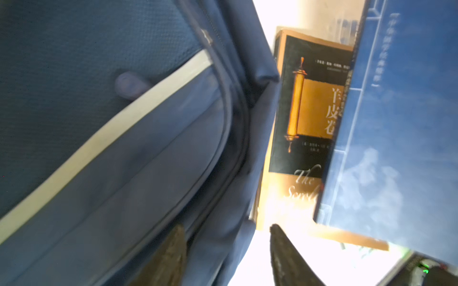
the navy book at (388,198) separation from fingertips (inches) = 5.5
